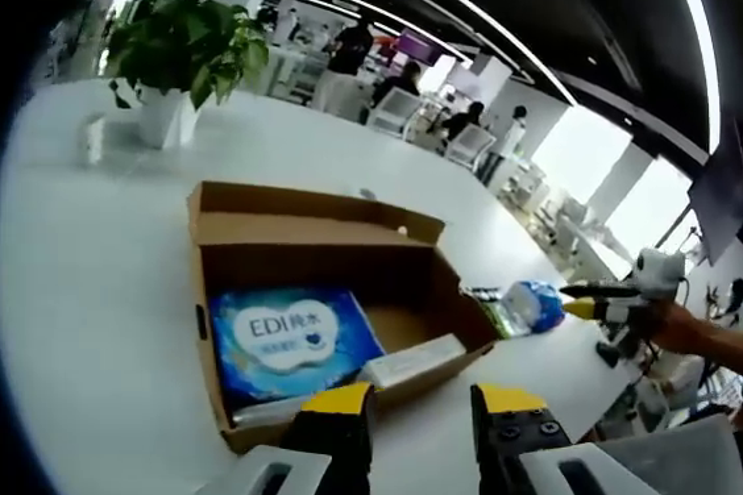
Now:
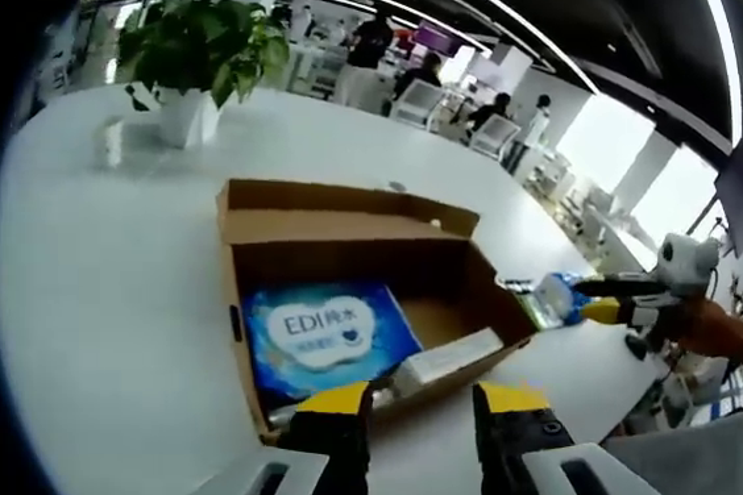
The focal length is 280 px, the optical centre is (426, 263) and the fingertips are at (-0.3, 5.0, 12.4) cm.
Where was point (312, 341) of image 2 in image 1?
[276, 343]
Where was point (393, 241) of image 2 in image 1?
[358, 247]
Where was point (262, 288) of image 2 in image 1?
[229, 290]
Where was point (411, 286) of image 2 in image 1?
[376, 292]
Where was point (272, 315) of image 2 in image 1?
[238, 317]
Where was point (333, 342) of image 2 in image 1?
[297, 346]
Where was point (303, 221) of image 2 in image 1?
[272, 225]
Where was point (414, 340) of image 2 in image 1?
[377, 345]
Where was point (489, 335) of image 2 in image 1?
[451, 341]
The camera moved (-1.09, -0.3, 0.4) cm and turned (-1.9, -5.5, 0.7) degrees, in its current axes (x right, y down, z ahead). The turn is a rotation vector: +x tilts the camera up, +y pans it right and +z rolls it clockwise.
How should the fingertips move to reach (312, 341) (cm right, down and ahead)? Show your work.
Same point in image 1: (276, 343)
Lens distortion: too large to triangulate
Depth by eye ≈ 23.1 cm
Right of the camera ≈ -10.3 cm
Down from the camera ≈ 7.0 cm
From the fingertips = (right, down, depth) − fingertips = (-10.3, 7.0, 23.1) − (-0.3, 5.0, 12.4) = (-10.0, 2.0, 10.7) cm
Would the fingertips close on that exact spot? no
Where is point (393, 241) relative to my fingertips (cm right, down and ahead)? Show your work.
Same point in image 1: (358, 247)
Lens distortion: small
Corrected for the turn = (358, 247) rotated by (1.9, 5.5, -0.7) degrees = (386, 239)
Parallax in x = 386 − 393 = -7 px, too small to triangulate
Depth by eye ≈ 29.8 cm
Right of the camera = (x − centre x) × depth / focal length = (393 − 426) × 29.8 / 280 = -3.5 cm
Down from the camera = (y − centre y) × depth / focal length = (241 − 263) × 29.8 / 280 = -2.3 cm
From the fingertips = (right, down, depth) − fingertips = (-3.5, -2.3, 29.8) − (-0.3, 5.0, 12.4) = (-3.2, -7.3, 17.4) cm
Would the fingertips close on that exact spot? no
